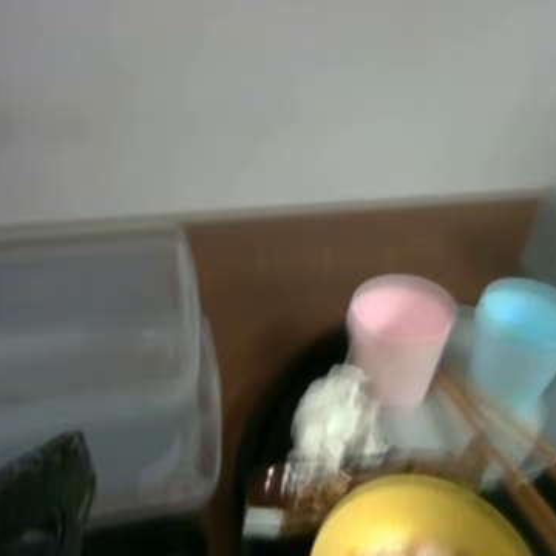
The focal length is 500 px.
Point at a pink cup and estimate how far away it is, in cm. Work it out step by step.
Location: (403, 309)
Opposite edges: (371, 394), (415, 277)
Apparent size = sqrt((415 - 371)^2 + (394 - 277)^2) = 125 px
True size: about 9.8 cm
Depth = focal length * true size / apparent size = 500 * 9.8 / 125 = 39.2 cm
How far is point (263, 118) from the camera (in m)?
0.61
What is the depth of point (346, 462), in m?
0.34
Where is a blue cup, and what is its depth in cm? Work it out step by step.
Location: (533, 323)
Opposite edges: (486, 388), (550, 288)
Apparent size = sqrt((550 - 486)^2 + (388 - 288)^2) = 119 px
True size: about 9.6 cm
Depth = focal length * true size / apparent size = 500 * 9.6 / 119 = 40.3 cm
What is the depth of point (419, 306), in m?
0.40
